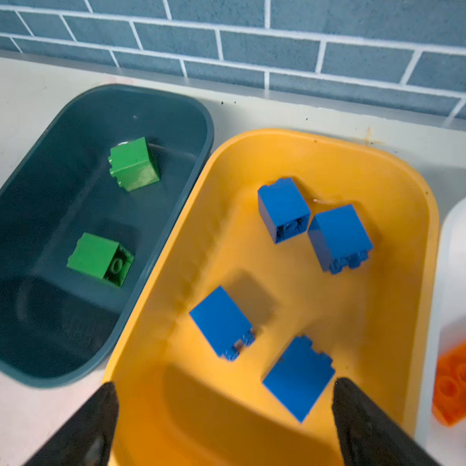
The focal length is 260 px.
The distance from the camera to the green brick located at <134, 169> is 10.6in.
The true width of the green brick located at <134, 169> is 1.8in.
Relative to the camera, the blue brick located at <302, 372> sits at a depth of 6.8in.
Looking through the camera, the yellow tub located at <201, 413> is about 7.9in away.
